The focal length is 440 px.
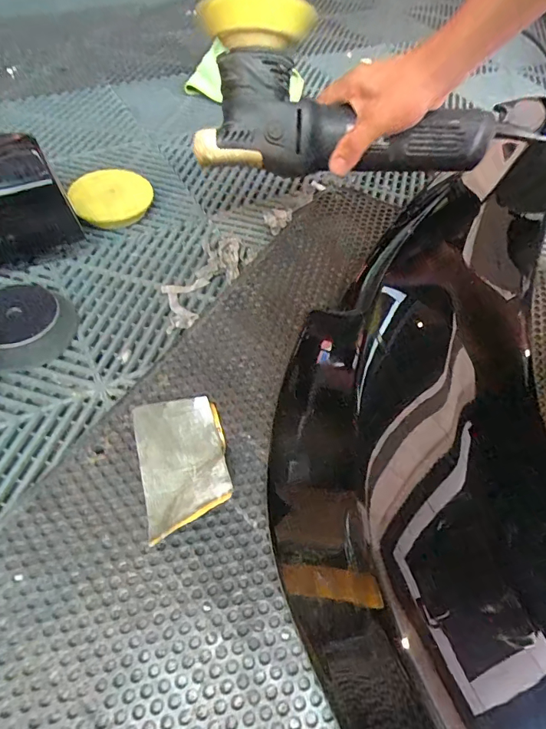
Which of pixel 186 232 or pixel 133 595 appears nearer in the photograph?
pixel 133 595

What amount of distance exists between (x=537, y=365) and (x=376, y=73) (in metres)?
0.332

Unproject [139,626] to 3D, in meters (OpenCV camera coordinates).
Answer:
(-0.090, 0.175, 0.295)

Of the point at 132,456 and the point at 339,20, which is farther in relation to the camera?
the point at 339,20

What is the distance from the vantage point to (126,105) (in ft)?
2.291

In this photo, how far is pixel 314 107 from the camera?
1.426 feet

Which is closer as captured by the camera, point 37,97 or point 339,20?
point 37,97

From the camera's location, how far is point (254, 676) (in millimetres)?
285

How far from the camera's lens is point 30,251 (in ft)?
1.574

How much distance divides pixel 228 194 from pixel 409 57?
0.287 meters

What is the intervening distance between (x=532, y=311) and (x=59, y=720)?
547 millimetres

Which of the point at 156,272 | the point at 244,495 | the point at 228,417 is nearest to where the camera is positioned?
the point at 244,495

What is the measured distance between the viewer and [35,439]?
381 mm

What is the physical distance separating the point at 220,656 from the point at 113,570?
94mm

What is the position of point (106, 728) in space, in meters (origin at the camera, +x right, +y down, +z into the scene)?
(-0.100, 0.219, 0.266)

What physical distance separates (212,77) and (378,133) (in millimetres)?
531

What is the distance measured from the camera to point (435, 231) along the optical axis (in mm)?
485

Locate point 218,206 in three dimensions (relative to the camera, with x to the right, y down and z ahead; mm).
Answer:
(-72, -212, 590)

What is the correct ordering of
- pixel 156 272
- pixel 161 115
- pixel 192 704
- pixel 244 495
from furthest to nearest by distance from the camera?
pixel 161 115 → pixel 156 272 → pixel 244 495 → pixel 192 704

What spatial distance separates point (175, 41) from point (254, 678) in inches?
40.11

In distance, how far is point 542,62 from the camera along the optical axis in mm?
907

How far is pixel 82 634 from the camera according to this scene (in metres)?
0.291

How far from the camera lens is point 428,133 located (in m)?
0.443
